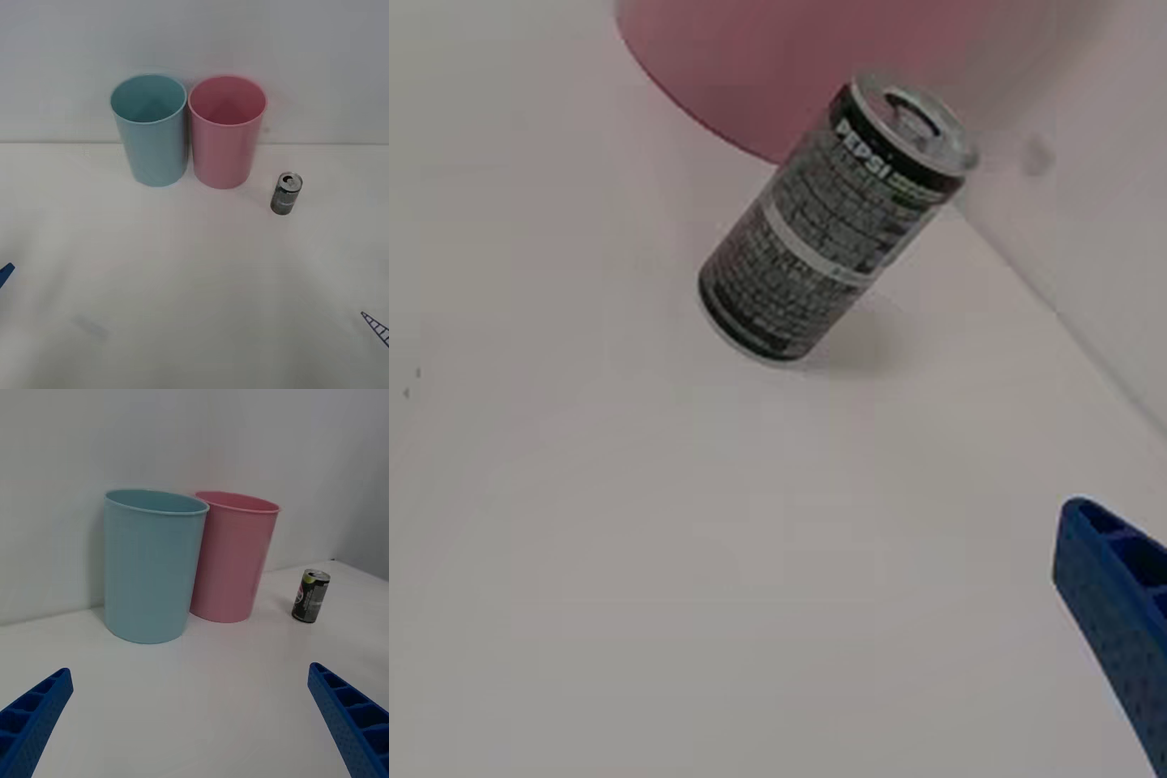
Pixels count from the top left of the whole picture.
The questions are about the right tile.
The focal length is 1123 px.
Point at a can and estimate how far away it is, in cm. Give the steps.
Position in the image: (833, 225)
Edges: (737, 345), (929, 103)
Apparent size = sqrt((929 - 737)**2 + (345 - 103)**2) = 309 px
Actual size ~ 11.0 cm
Distance from the camera = focal length * actual size / apparent size = 1123 * 11.0 / 309 = 40.0 cm
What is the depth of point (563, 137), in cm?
45.1
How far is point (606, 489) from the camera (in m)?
0.332
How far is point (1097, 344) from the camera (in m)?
0.549
